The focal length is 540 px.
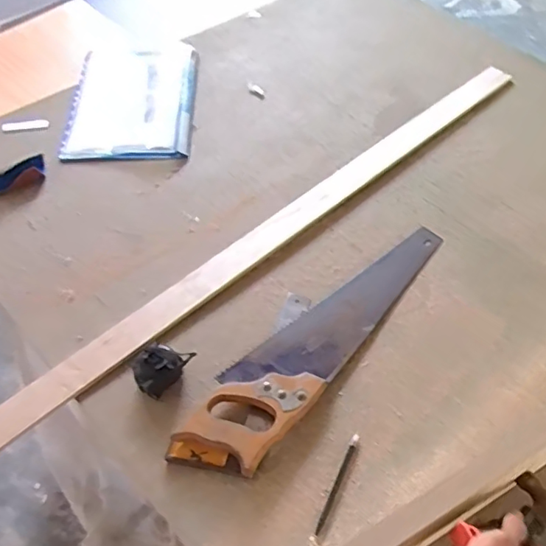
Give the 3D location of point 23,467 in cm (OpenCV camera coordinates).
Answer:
(-65.3, 51.7, 145.2)

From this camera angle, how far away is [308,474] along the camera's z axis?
0.66 metres

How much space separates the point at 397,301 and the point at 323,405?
0.21m

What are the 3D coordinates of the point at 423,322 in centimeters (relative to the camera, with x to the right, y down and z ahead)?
(22.9, 7.5, 79.6)

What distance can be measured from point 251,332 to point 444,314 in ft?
0.98

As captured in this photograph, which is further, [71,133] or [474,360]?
[71,133]

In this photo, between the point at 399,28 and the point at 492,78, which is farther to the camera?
the point at 399,28

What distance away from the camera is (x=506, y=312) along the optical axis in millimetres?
799

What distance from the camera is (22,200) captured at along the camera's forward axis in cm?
101.0

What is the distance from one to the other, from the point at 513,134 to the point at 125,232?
2.478ft

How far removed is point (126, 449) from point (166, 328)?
19.0 cm

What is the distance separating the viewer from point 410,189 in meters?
0.97

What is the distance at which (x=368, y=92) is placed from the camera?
1.18 meters

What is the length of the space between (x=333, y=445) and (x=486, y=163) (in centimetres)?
63.1

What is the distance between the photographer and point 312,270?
878 mm

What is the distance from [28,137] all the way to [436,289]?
0.82 metres

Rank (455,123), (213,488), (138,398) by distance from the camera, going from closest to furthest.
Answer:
(213,488), (138,398), (455,123)

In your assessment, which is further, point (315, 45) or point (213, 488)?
point (315, 45)

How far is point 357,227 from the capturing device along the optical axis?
923mm

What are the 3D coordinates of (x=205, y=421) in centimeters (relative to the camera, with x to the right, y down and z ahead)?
(-8.6, 19.0, 68.2)

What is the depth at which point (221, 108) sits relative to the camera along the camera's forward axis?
1.15 metres

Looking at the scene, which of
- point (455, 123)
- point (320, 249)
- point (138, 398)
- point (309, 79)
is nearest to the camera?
point (138, 398)

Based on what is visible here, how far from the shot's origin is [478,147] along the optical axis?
1029mm
